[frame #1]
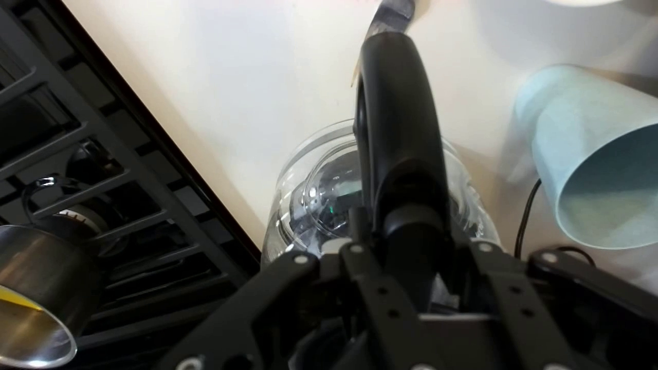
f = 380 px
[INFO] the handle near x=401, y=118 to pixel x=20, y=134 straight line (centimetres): 36.8
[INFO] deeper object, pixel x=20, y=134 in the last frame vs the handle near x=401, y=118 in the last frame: pixel x=20, y=134 in the last frame
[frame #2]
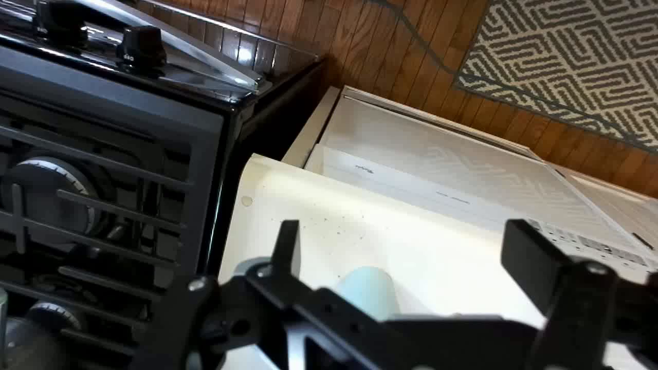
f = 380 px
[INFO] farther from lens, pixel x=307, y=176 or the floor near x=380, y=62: floor near x=380, y=62
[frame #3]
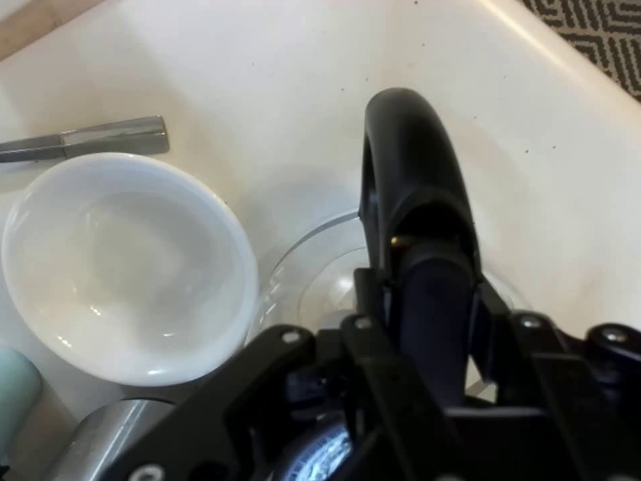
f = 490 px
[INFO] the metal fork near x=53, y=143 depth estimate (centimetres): 27.1
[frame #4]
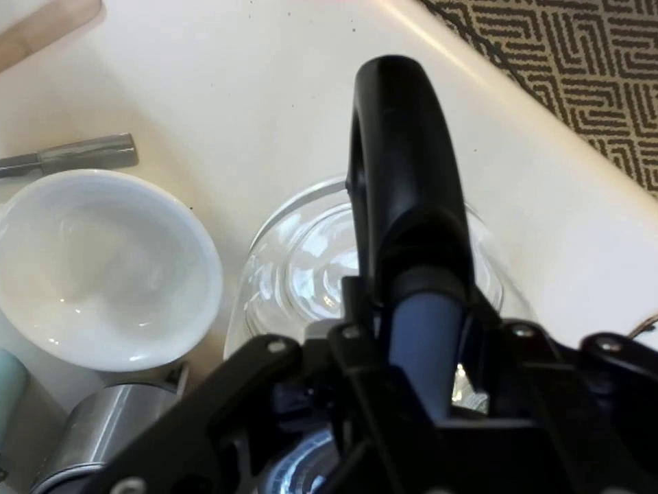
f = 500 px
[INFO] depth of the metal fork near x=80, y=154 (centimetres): 29.9
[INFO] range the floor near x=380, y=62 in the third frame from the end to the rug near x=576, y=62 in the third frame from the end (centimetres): 59.4
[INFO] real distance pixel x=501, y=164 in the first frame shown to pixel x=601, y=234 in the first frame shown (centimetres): 12.3
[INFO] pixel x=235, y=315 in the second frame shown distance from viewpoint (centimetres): 11.2
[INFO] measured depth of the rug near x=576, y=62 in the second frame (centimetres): 115.3
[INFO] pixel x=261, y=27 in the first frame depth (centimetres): 28.8
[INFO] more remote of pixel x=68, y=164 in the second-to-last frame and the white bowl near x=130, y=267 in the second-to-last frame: white bowl near x=130, y=267 in the second-to-last frame
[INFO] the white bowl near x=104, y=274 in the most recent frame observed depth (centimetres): 33.4
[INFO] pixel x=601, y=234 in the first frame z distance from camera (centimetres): 23.5
